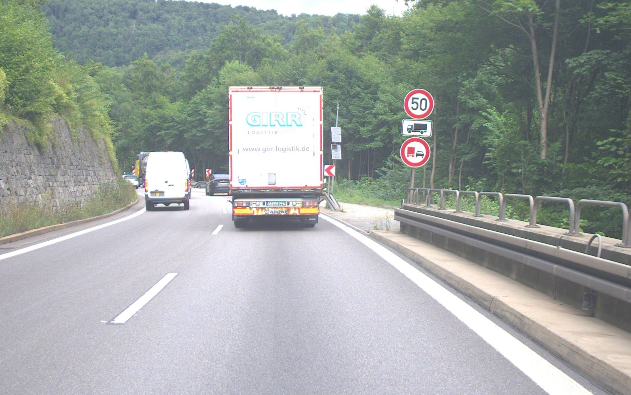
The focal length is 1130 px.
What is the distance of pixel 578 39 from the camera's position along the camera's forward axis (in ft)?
104

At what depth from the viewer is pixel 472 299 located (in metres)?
13.9

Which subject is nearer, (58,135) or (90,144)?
(58,135)

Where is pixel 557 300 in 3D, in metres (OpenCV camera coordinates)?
(2.72, 1.18, 12.54)

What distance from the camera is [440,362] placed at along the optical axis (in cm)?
922

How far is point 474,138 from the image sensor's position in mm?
68618

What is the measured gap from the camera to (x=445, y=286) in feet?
50.5

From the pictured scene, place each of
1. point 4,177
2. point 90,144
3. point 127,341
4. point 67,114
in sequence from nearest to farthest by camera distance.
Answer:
point 127,341
point 4,177
point 67,114
point 90,144

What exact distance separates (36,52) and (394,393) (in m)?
31.3

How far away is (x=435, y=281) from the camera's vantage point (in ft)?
52.5

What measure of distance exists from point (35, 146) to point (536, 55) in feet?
51.2

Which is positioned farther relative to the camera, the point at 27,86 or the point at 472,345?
the point at 27,86

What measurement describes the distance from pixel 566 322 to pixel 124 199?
39.5 metres

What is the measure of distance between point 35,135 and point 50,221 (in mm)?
6034

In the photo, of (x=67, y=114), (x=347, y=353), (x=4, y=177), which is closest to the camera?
(x=347, y=353)

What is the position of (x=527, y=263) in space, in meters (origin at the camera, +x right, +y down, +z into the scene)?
(2.66, 0.86, 13.97)

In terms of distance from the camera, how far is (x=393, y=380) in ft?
28.0

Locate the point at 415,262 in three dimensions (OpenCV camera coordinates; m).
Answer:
(1.75, 1.18, 19.24)

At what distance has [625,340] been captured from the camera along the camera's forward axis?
9498mm

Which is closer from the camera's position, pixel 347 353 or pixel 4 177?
pixel 347 353

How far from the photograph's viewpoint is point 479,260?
18067mm

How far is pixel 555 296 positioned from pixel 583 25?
2315 cm

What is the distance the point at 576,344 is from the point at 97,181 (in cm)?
4034
